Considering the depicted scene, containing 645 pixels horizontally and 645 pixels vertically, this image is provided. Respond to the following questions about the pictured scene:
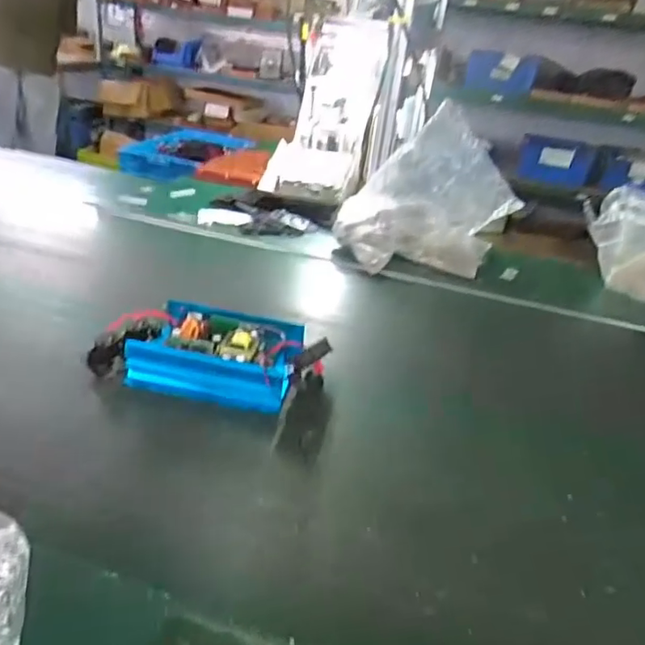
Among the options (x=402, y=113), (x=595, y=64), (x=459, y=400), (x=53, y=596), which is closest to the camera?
(x=53, y=596)

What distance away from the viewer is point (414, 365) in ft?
4.186

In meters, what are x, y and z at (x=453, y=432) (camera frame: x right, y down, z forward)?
(0.300, 0.252, 1.279)

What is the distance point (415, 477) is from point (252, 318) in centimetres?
63.5

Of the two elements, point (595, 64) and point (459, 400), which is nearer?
point (459, 400)

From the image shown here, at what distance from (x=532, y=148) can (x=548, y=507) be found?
5.626 ft

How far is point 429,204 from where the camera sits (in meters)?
1.153

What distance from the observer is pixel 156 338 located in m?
0.844

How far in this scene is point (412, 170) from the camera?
1.189 meters

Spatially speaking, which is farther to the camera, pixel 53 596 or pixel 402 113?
pixel 402 113

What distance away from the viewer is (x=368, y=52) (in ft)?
4.610

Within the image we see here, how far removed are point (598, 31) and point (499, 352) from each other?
58.02 inches

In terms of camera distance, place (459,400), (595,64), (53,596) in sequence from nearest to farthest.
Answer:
1. (53,596)
2. (459,400)
3. (595,64)

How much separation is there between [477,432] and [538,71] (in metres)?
1.611

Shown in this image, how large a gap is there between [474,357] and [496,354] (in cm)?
4.9

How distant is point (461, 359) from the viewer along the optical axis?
1242 millimetres

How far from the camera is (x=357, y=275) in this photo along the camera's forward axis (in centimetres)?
121.8

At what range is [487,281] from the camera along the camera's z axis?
1429 mm

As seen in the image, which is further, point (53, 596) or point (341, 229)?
point (341, 229)

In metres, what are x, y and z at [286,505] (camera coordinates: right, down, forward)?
(-0.048, 0.242, 0.742)

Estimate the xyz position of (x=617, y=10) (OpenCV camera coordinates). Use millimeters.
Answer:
(1011, -1072, 1922)

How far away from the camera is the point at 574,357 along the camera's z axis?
1170 mm

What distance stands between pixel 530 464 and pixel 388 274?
19.70 inches
